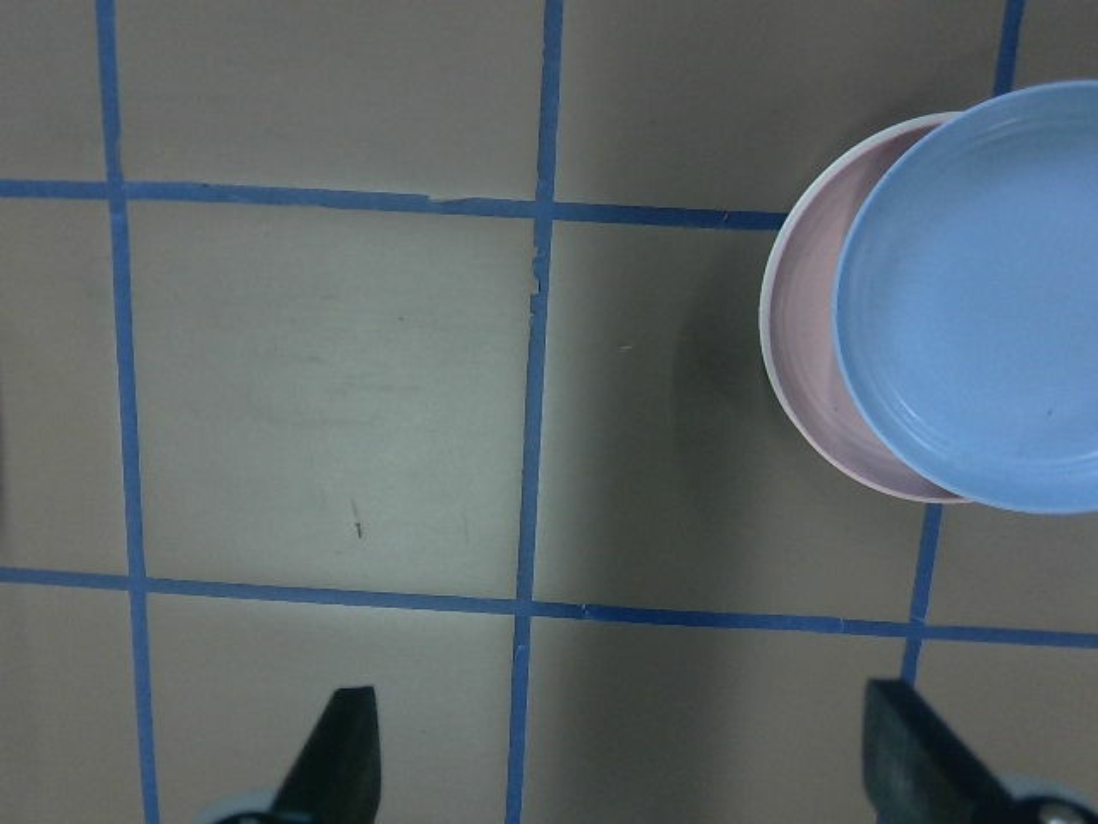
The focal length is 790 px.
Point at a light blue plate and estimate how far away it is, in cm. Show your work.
Position in the image: (966, 287)
Opposite edges: (965, 114), (965, 495)
Apparent span = 495 − 114 = 381 px
True span ≈ 19.7 cm
Distance from the camera = focal length × true span / apparent span = 790 × 19.7 / 381 = 40.8 cm
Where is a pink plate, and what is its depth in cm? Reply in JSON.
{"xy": [798, 284], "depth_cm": 43.8}
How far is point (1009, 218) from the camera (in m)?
0.427
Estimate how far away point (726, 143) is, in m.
0.435
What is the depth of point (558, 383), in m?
0.465
